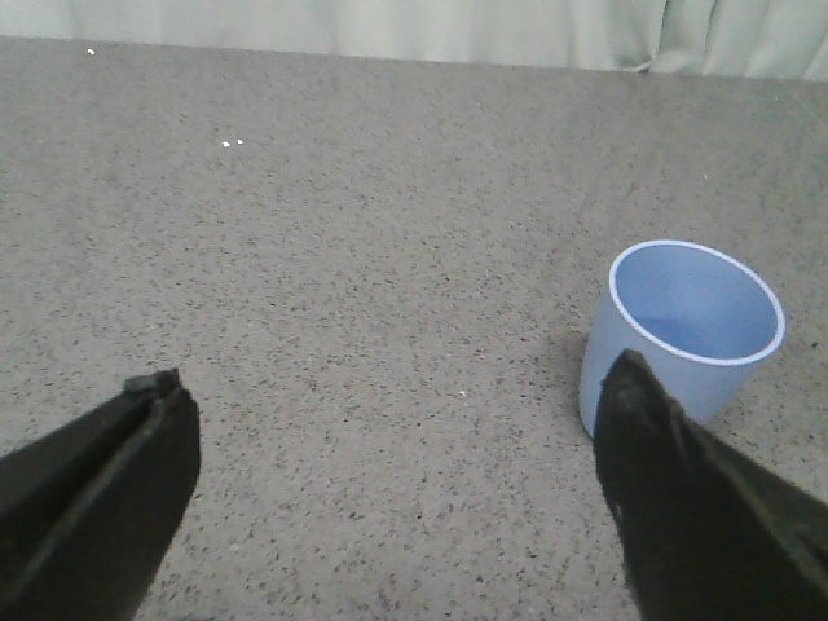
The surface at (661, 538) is 23 cm above the countertop.
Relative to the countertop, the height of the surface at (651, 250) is 10 cm.
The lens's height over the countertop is 31 cm.
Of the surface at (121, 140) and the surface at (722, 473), the surface at (722, 473) is higher.
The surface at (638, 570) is 22 cm above the countertop.
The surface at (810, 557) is 25 cm above the countertop.
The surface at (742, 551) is 24 cm above the countertop.
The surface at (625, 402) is 23 cm above the countertop.
